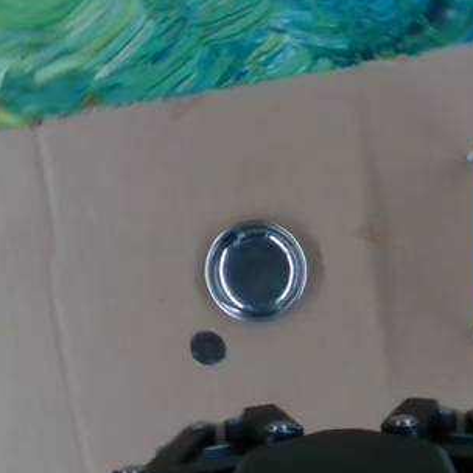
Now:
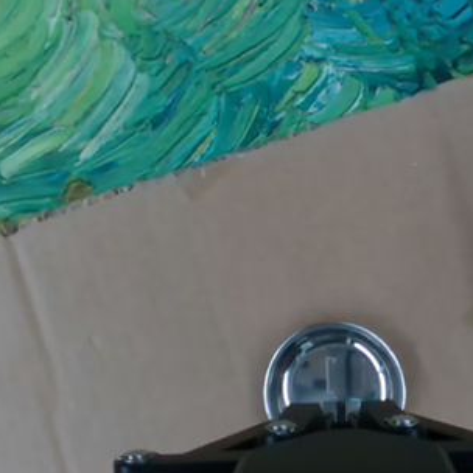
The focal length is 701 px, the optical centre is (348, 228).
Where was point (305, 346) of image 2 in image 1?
[240, 235]
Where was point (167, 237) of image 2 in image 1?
[151, 143]
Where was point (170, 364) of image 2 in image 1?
[141, 235]
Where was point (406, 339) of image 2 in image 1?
[314, 241]
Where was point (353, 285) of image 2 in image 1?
[282, 197]
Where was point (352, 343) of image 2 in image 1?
[269, 235]
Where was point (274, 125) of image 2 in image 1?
[241, 74]
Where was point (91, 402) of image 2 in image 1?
[80, 254]
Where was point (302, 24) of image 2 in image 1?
[272, 3]
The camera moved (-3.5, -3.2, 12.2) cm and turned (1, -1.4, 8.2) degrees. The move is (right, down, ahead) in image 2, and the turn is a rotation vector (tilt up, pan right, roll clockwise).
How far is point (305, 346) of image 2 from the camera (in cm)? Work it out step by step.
In image 1: (240, 235)
Lens distortion: small
Without the rotation = (240, 235) rotated by (-1, 1.4, -8.2) degrees = (260, 261)
Parallax in y = 261 - 346 = -85 px
Pixels from centre = 261 - 228 = 33 px
Depth = (focal length · move down - pixels from centre · move ahead) / parallax = (701 · (-3.2) - 33 · 12.2) / (-85) = (-2243.2 - 402.6) / (-85) = -2645.8 / (-85) = 31.1 cm
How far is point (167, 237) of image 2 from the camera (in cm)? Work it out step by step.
In image 1: (151, 143)
Lens distortion: small
Without the rotation = (151, 143) rotated by (-1, 1.4, -8.2) degrees = (160, 183)
Parallax in y = 183 - 237 = -54 px
Pixels from centre = 183 - 228 = -45 px
Depth = (focal length · move down - pixels from centre · move ahead) / parallax = (701 · (-3.2) - (-45) · 12.2) / (-54) = (-2243.2 - (-549)) / (-54) = -1694.2 / (-54) = 31.4 cm
